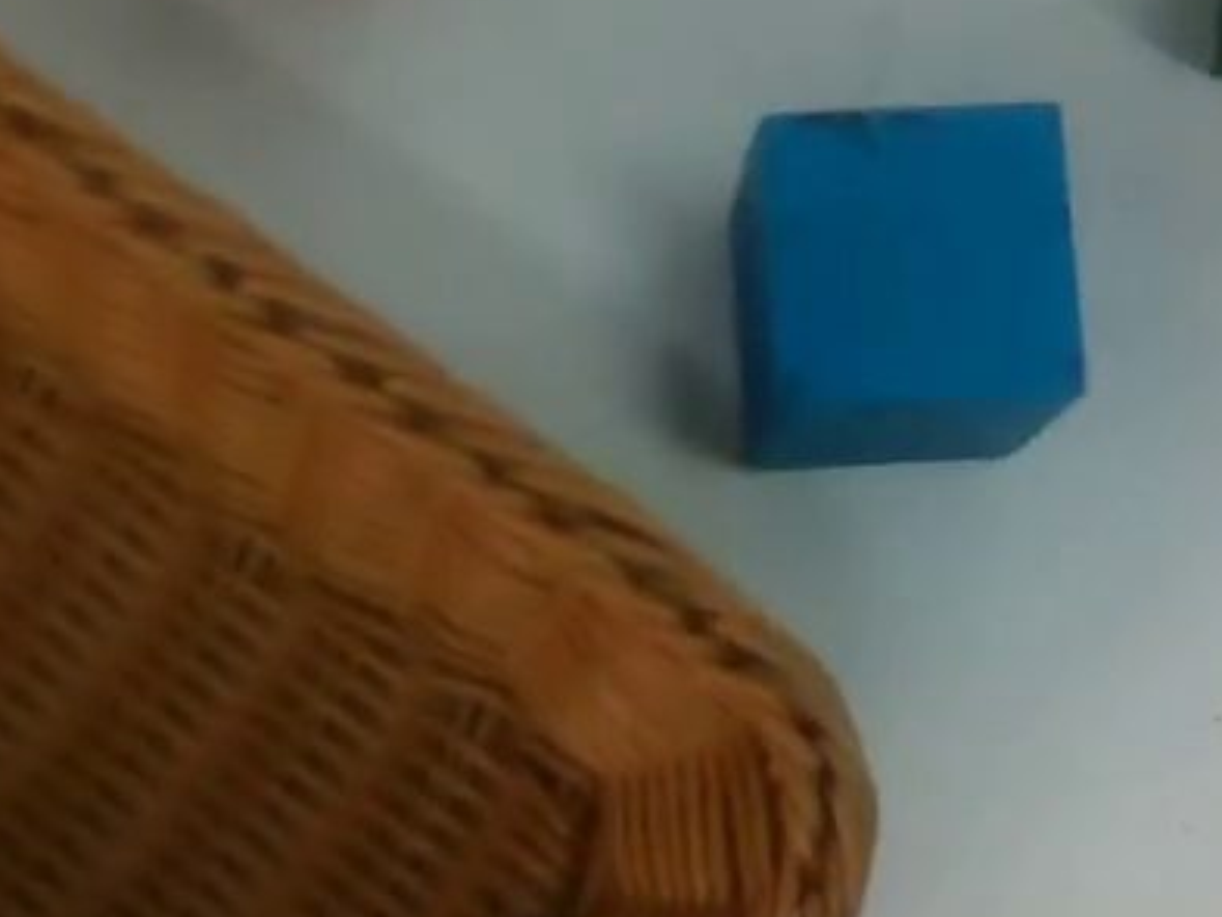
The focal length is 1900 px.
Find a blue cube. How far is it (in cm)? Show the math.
Location: (900, 234)
Opposite edges: (898, 109), (915, 457)
Span in pixels = √((915 − 898)² + (457 − 109)²) = 348 px
True span ≈ 6.0 cm
Depth = focal length × true span ÷ span in pixels = 1900 × 6.0 ÷ 348 = 32.8 cm
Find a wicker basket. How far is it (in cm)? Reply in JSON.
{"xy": [125, 666], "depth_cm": 32.6}
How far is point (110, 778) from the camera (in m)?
0.322
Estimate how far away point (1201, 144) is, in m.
0.359
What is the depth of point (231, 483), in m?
0.324
